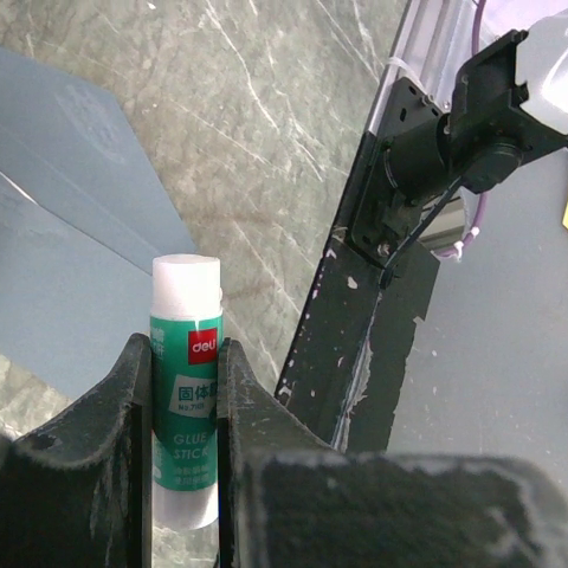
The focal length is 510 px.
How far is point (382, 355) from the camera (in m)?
0.432
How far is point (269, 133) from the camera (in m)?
0.413
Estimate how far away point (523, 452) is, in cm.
51.4
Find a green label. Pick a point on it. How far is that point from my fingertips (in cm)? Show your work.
Where the fingertips would meet: at (194, 347), depth ≈ 14.9 cm
Green label: at (186, 342), depth ≈ 12.8 cm
Ahead = object depth − fingertip depth = 12.8 − 14.9 = -2.1 cm
Right of the fingertips ≈ -0.1 cm
Down from the fingertips ≈ -0.4 cm
Distance = √(ahead² + right² + down²) = √((-2.1)² + (-0.1)² + (-0.4)²) = 2.1 cm
